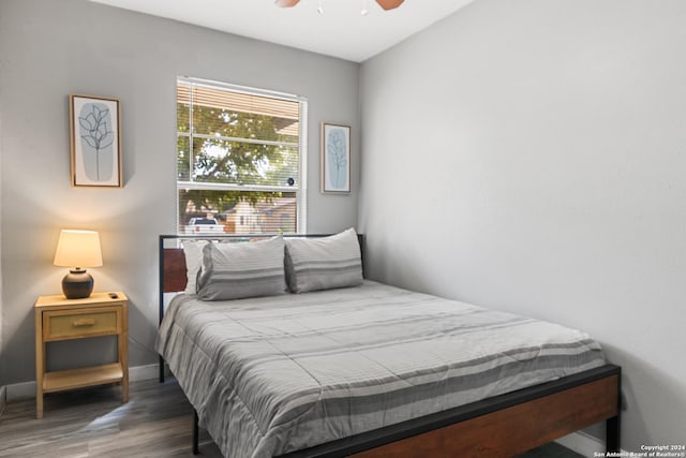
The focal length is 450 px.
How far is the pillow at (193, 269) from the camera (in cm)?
292.4
